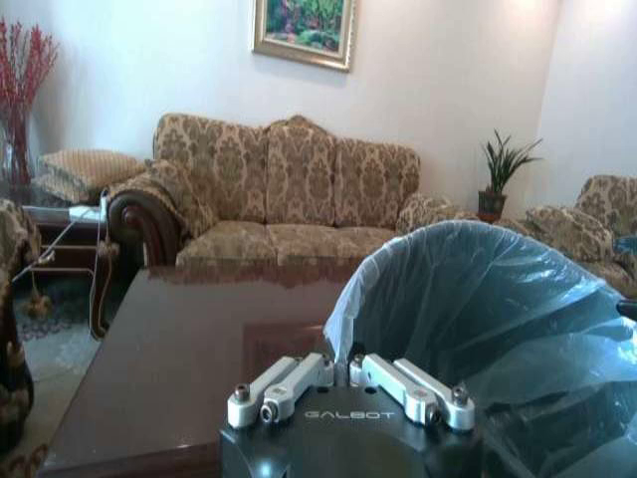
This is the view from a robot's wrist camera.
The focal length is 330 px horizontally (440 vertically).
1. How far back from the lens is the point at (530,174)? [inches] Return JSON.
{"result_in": 138.2}
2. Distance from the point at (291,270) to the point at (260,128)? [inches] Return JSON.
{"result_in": 47.1}
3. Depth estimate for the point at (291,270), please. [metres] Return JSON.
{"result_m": 1.494}
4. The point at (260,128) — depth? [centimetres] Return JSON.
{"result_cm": 239.4}
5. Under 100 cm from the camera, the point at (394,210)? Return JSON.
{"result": false}
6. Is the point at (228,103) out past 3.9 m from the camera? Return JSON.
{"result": false}
